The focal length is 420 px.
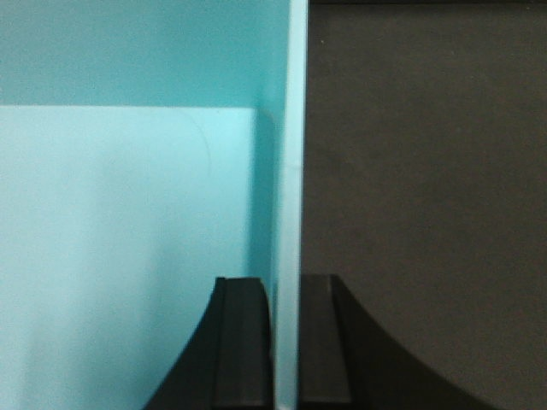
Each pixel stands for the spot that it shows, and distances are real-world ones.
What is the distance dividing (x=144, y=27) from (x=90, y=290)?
0.414 feet

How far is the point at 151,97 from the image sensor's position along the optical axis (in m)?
0.23

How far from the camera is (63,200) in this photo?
204 millimetres

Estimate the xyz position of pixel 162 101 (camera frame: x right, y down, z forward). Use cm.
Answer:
(-6.0, -5.0, 23.2)

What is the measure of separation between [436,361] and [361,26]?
591mm

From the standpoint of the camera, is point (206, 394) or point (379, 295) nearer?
point (206, 394)

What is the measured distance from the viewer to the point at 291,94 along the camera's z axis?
121mm

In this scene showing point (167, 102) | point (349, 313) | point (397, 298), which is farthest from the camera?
point (397, 298)

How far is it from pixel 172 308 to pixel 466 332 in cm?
37.1

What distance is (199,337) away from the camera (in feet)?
0.29

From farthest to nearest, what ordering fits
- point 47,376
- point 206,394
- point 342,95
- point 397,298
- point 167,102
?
point 342,95
point 397,298
point 167,102
point 47,376
point 206,394

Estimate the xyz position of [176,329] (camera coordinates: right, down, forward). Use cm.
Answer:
(-4.8, 6.9, 21.1)

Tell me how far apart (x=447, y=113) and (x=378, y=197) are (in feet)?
0.67

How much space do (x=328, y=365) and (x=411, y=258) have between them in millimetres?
457

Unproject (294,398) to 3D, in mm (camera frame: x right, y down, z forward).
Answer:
(4, 40, 81)

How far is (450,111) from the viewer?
2.148 ft

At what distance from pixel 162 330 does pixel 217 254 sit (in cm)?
4.6

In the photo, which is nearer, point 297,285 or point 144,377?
point 297,285

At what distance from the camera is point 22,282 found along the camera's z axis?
199mm

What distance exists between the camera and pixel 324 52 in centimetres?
74.2

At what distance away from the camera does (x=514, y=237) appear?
52.5 centimetres

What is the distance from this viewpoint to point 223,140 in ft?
0.74

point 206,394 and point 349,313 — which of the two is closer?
point 206,394
